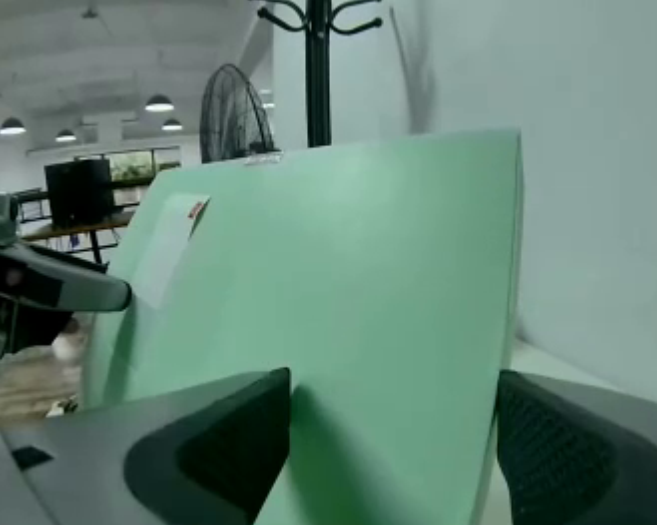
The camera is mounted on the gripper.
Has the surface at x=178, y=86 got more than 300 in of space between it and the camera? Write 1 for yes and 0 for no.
0

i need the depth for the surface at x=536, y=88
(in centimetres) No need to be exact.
The camera is 35 cm from the surface at x=536, y=88.

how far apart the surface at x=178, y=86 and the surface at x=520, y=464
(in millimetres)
6651 mm or so.

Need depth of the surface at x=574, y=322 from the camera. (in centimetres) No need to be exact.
The depth is 37 cm.

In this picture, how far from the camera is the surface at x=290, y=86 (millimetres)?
Looks like 1443 mm.

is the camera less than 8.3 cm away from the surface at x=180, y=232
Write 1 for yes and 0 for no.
0

